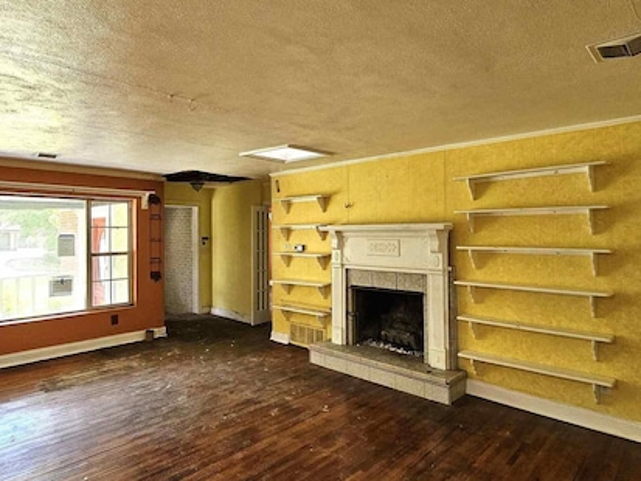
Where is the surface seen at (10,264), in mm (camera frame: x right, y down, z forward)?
(-3846, 292, 4912)

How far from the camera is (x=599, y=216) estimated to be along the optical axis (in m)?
3.58

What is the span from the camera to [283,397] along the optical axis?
4.06 meters

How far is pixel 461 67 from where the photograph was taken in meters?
2.29

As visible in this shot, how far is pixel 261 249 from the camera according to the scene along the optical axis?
296 inches

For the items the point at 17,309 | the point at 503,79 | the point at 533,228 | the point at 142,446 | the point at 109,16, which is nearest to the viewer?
the point at 109,16

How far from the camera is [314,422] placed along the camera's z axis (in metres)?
3.57

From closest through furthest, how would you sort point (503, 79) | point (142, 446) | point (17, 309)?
point (503, 79)
point (142, 446)
point (17, 309)

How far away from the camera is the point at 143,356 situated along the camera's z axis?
530 cm

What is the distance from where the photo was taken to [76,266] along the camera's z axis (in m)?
5.55

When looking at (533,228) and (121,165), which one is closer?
(533,228)

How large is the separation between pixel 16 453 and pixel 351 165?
4.21 m

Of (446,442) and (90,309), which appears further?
(90,309)

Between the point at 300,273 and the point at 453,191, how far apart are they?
237 cm

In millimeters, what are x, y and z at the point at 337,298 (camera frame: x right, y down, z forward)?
(174, 692, 5229)

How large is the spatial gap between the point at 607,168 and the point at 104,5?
3.68 meters

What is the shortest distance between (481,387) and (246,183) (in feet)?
16.4

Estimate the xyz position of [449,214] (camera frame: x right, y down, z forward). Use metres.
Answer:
(1.26, -0.27, 4.42)

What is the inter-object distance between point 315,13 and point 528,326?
10.5 feet

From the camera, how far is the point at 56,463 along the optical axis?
2.82m

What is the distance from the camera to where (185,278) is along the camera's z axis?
8302 mm

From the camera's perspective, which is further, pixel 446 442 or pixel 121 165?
pixel 121 165

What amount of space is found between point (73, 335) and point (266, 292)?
10.5ft
